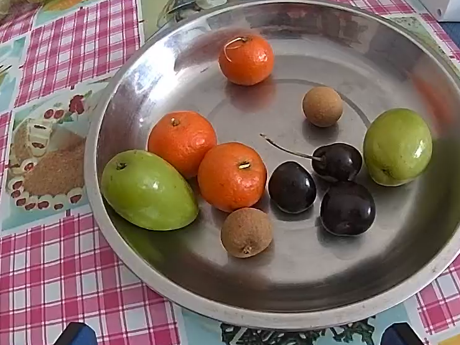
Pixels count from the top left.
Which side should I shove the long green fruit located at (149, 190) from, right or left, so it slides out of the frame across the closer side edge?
right
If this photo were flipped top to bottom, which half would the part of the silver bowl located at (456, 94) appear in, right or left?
right
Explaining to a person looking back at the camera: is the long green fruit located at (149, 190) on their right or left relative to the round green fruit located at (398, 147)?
right
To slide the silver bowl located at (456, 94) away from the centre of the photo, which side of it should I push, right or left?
left
